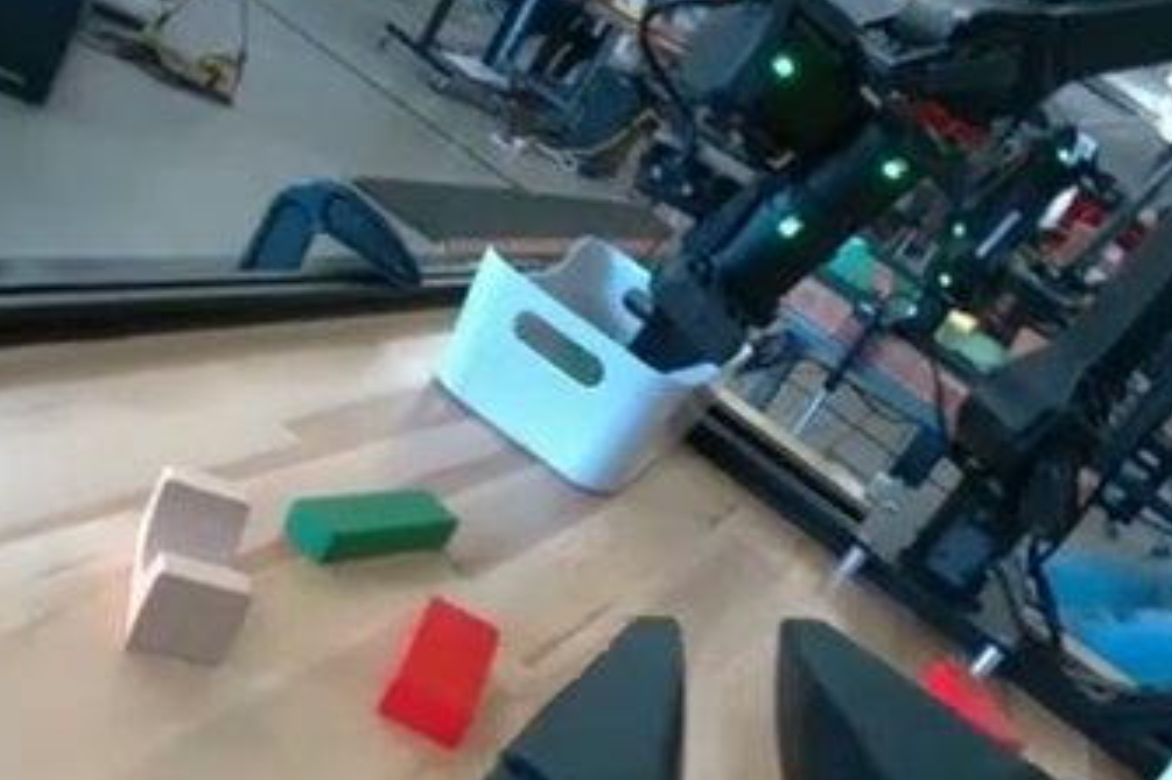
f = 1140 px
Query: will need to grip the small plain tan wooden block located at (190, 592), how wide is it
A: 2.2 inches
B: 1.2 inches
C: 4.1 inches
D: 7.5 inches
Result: B
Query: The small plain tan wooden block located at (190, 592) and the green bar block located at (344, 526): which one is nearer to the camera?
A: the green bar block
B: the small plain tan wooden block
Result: B
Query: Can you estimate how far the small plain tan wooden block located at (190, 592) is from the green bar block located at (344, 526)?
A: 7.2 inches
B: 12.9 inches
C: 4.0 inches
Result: C
